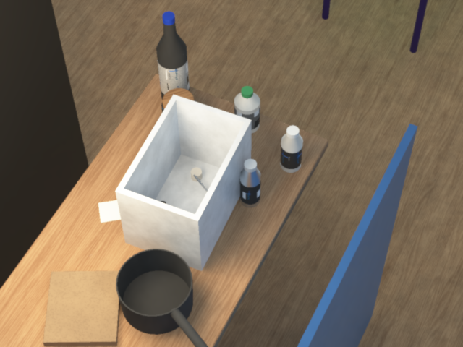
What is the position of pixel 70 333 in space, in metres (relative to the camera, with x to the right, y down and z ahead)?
(-0.358, 0.356, 2.137)

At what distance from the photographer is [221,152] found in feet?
7.742

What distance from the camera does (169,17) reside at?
2.305 metres

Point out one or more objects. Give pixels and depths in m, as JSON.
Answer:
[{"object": "bottle", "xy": [171, 57], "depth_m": 2.377}]

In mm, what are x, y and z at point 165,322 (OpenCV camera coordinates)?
(-146, 329, 2112)

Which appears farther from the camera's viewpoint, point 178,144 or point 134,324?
point 178,144

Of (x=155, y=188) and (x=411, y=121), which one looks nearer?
(x=155, y=188)

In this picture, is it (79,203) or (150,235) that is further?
(79,203)

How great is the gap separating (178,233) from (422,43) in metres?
1.949

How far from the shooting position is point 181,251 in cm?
220.9

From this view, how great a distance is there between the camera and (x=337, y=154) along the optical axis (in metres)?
3.462

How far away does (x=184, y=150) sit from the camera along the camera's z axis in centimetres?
241.9

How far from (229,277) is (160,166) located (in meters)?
0.319

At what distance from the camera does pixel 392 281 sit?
3.161m

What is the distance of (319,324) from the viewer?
198.6 centimetres

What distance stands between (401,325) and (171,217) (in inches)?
48.77

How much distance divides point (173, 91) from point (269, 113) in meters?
1.178

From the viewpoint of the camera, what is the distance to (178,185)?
2.385 metres
